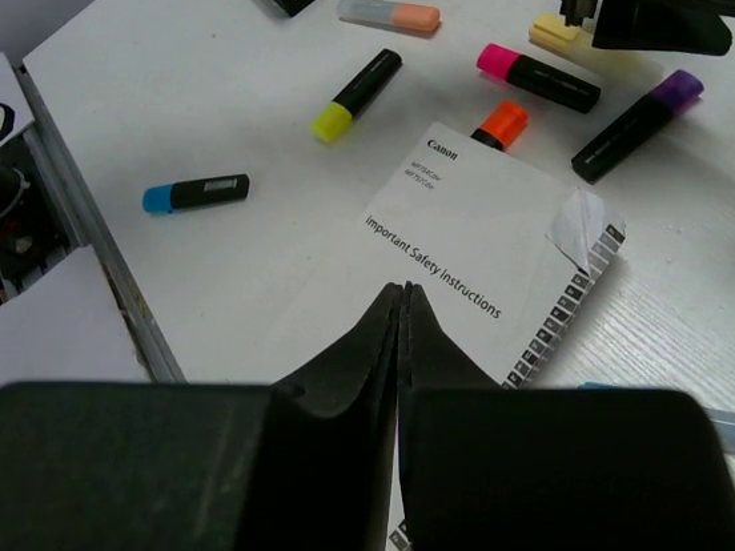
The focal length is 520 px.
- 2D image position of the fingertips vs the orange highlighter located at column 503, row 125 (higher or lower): Lower
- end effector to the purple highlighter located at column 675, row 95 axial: 0.23 m
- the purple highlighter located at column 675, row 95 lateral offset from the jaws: 0.18 m right
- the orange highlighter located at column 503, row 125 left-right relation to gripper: Right
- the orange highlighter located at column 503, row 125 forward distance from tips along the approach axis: 0.24 m
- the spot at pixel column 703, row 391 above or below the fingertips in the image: Below
